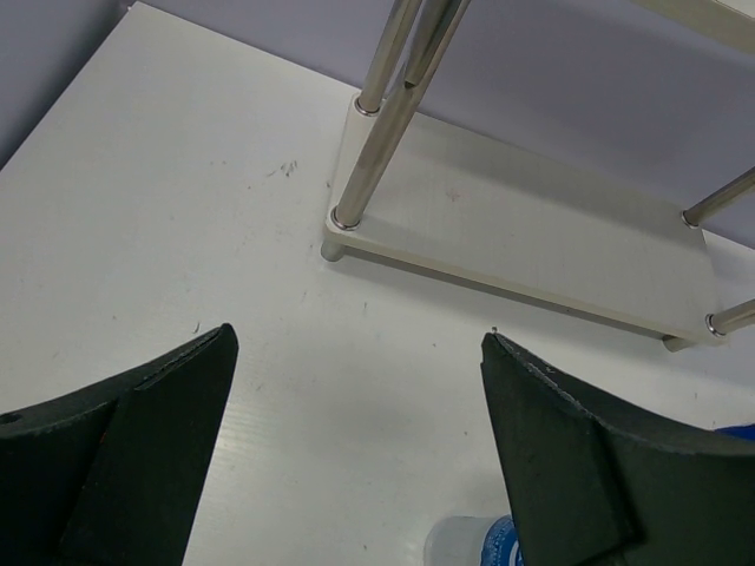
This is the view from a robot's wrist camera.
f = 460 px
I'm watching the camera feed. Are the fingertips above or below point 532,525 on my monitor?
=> Above
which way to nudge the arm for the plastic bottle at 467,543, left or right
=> Right
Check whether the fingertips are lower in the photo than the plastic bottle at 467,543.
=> No
